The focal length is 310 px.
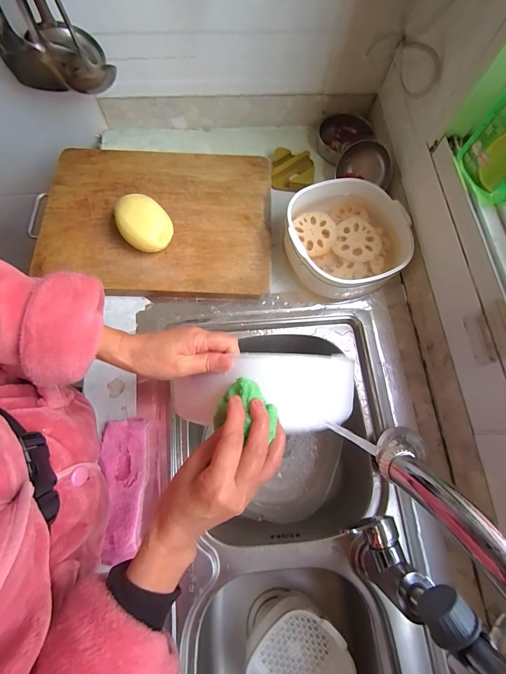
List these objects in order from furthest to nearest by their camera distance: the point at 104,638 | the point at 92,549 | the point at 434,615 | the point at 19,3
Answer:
the point at 19,3, the point at 92,549, the point at 434,615, the point at 104,638

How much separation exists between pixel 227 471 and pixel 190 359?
0.405 ft

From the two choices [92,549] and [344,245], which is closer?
[92,549]

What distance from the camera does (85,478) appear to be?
0.35 metres

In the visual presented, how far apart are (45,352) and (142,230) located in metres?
0.28

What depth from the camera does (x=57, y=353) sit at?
0.951 ft

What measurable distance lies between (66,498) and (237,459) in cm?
20.3

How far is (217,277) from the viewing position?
0.53 metres

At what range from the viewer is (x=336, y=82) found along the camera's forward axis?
1.945 ft

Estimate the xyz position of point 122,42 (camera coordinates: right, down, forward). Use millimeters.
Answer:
(-218, -494, 512)

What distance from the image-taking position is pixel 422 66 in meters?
0.45

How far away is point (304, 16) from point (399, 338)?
0.56 m

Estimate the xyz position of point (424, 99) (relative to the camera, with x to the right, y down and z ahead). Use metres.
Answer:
(0.261, -0.362, 0.465)

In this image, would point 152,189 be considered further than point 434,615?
Yes

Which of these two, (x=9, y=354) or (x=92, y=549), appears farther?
(x=92, y=549)

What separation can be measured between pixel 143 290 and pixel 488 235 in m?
0.53

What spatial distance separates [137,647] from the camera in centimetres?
23.6

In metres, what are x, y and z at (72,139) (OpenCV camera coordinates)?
(-0.400, -0.439, 0.679)

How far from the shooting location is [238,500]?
0.26m

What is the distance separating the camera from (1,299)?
28.0 cm

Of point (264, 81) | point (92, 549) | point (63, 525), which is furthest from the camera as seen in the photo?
point (264, 81)

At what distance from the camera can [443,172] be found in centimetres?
46.0

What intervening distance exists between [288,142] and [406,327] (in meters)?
0.47
